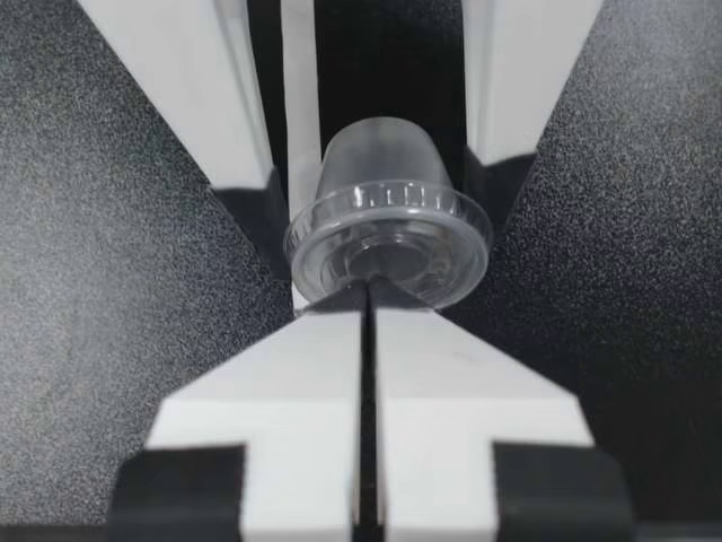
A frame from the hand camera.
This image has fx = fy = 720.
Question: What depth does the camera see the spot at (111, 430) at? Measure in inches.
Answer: The camera sees the spot at (111, 430) at a depth of 7.0in.

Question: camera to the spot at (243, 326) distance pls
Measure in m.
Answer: Looking through the camera, the spot at (243, 326) is about 0.180m away.

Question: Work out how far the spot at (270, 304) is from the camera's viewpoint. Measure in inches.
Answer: Relative to the camera, the spot at (270, 304) sits at a depth of 7.1in.

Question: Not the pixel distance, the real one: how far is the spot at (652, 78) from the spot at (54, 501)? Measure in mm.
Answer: The distance of the spot at (652, 78) from the spot at (54, 501) is about 187mm.

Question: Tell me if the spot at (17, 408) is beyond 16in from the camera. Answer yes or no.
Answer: No.

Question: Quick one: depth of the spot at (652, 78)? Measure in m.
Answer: Relative to the camera, the spot at (652, 78) sits at a depth of 0.190m.

